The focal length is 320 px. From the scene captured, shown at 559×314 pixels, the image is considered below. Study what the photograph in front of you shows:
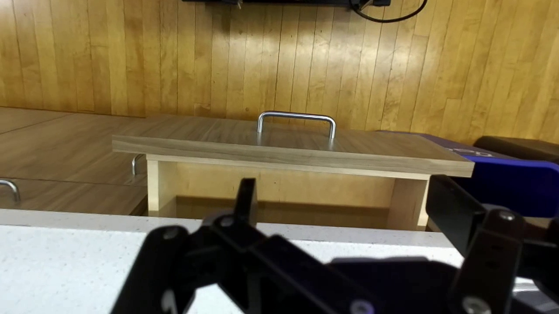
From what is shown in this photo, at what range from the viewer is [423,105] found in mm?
1171

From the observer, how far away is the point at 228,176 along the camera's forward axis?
1.627 feet

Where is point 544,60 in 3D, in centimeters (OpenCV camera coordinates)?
(94.6, -34.6, 115.2)

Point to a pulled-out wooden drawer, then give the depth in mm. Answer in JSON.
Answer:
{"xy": [292, 152], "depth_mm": 381}

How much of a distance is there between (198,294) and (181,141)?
6.94 inches

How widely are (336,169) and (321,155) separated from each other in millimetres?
33

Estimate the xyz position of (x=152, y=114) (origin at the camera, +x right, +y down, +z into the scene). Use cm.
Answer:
(-45.5, -15.2, 112.8)

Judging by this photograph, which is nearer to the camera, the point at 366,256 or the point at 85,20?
the point at 366,256

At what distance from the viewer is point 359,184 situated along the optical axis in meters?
0.51

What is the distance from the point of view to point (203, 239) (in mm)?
115

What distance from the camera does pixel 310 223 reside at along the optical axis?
0.52 m

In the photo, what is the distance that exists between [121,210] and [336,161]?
30.5 cm

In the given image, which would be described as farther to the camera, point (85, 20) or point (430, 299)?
point (85, 20)

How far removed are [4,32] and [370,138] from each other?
125.3 cm

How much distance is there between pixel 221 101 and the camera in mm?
1124

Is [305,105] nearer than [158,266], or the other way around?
[158,266]

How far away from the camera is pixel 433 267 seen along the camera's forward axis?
9.5 cm

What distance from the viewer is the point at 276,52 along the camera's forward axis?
3.619 feet
